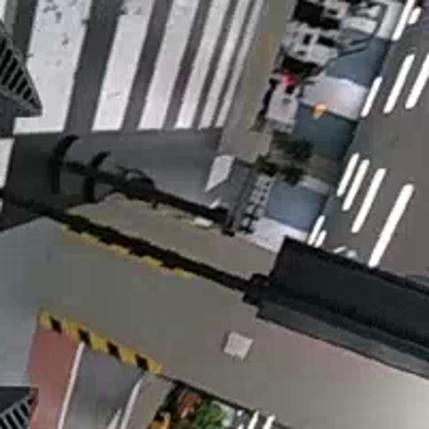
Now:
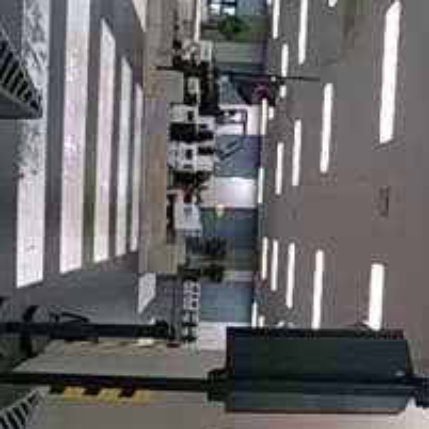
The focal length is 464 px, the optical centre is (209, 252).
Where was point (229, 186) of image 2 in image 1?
[337, 88]
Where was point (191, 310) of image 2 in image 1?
[256, 203]
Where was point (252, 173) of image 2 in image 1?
[367, 81]
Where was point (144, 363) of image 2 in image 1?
[193, 243]
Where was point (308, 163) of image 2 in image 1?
out of view
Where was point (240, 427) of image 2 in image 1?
[265, 333]
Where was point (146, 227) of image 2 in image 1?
[238, 106]
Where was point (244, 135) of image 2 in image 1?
[373, 35]
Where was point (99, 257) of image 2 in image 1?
[181, 123]
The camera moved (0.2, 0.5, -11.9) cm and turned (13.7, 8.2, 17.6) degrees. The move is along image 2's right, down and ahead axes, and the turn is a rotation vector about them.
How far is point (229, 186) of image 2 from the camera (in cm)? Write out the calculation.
In image 1: (337, 88)
Lens distortion: small
Corrected for the turn = (337, 88) rotated by (-13.7, -8.2, -17.6) degrees = (229, 188)
Disparity in y = 188 - 186 = 2 px, too small to triangulate
Estimated depth ≈ 1236.4 cm
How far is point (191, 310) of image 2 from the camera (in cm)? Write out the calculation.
In image 1: (256, 203)
Lens distortion: small
Corrected for the turn = (256, 203) rotated by (-13.7, -8.2, -17.6) degrees = (190, 311)
Disparity in x = 190 - 191 = -1 px, too small to triangulate
Estimated depth ≈ 1265.7 cm
